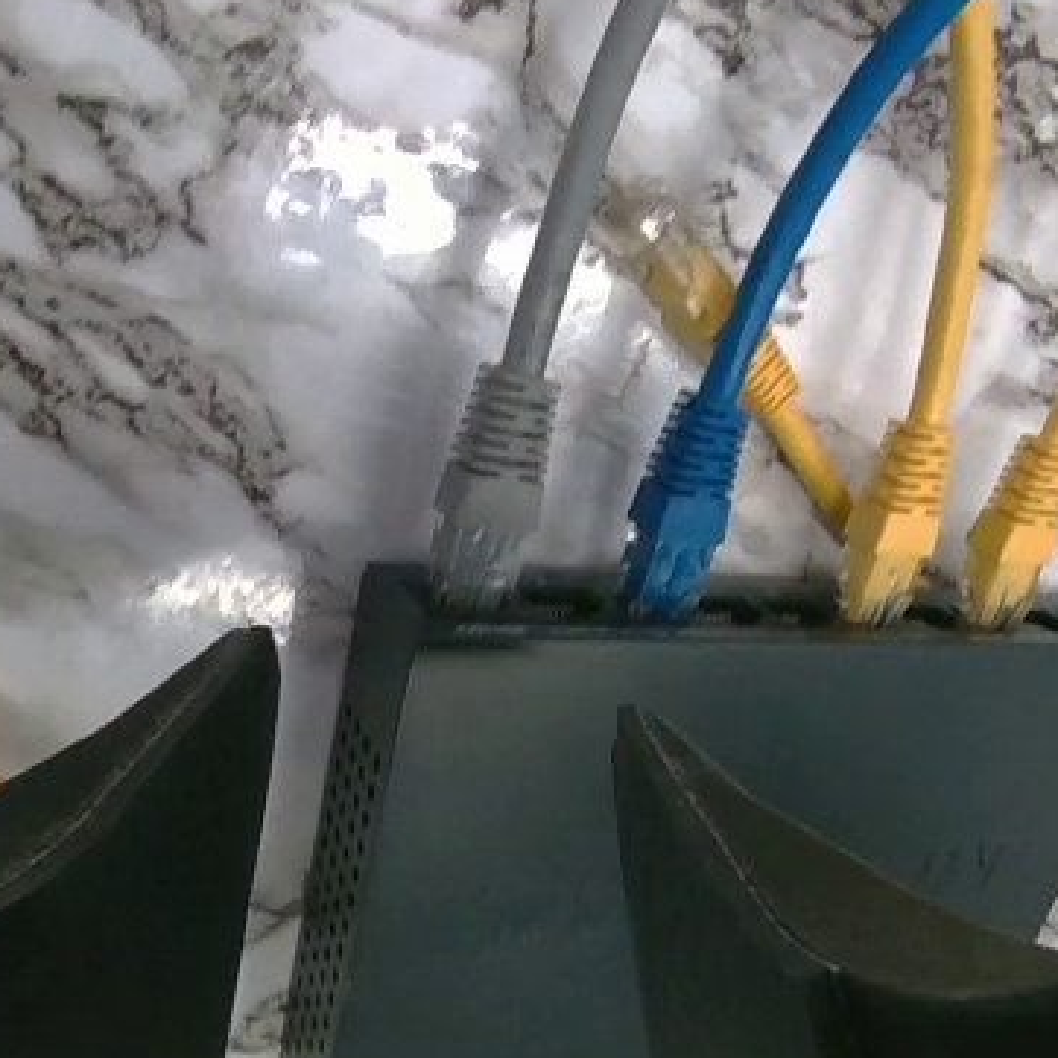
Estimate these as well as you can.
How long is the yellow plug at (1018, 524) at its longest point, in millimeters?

~34 millimeters

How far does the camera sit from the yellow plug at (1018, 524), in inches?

~7.8 inches

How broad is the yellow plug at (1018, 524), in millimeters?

~14 millimeters

